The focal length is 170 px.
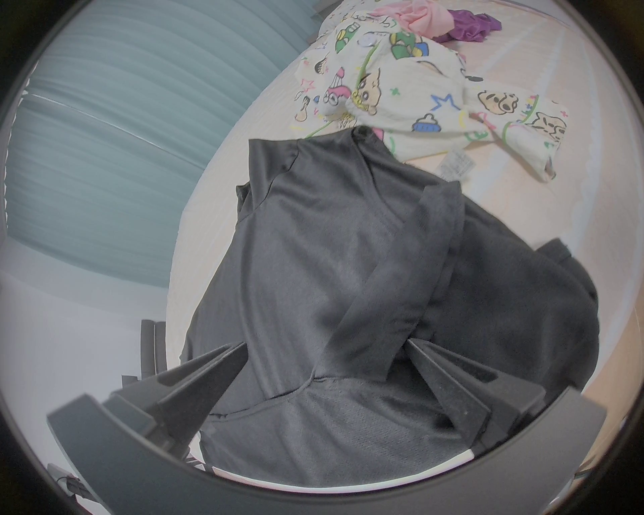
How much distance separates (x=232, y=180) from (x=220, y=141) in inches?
44.64

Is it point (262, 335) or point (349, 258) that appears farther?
point (262, 335)

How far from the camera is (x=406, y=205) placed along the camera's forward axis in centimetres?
12.3

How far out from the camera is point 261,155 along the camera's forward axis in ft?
0.800

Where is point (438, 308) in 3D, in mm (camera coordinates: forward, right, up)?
(87, 67, -29)

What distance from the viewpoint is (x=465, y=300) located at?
78 millimetres

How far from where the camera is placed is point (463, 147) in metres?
0.100

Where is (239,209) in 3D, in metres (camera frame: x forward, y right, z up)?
(0.280, -0.144, 0.085)

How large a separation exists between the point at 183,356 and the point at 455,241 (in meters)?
0.531

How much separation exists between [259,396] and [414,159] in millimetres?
285

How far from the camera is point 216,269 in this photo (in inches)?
12.36

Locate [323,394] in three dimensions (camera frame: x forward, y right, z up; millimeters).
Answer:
(111, 1, -103)

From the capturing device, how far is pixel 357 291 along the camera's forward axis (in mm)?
127

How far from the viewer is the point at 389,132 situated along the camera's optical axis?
11.9cm

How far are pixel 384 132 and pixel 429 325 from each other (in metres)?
0.150

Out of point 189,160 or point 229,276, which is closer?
point 229,276

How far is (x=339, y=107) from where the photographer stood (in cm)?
14.7

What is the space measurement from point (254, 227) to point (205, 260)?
23.8 centimetres

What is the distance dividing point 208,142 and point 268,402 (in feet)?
5.311

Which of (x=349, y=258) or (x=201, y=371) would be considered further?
(x=349, y=258)

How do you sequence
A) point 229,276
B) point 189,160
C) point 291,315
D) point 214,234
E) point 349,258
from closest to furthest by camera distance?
point 349,258 → point 291,315 → point 229,276 → point 214,234 → point 189,160

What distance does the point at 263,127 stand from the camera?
0.413 metres

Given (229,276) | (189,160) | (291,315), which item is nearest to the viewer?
(291,315)
